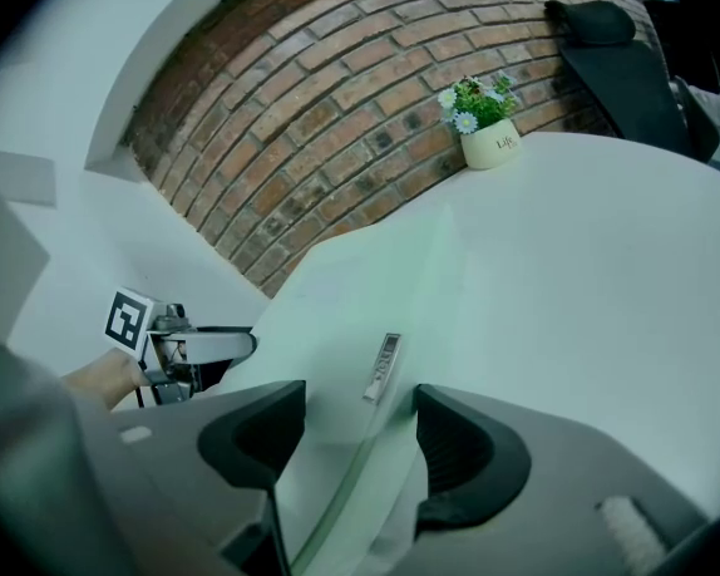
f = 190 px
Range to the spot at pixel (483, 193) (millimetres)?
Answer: approx. 259mm
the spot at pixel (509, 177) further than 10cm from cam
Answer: yes
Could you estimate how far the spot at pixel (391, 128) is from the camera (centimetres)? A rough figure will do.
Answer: approx. 33cm
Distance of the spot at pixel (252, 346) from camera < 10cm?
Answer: no
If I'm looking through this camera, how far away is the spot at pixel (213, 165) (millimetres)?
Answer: approx. 336mm
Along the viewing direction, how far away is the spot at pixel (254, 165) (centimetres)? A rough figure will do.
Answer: approx. 35cm
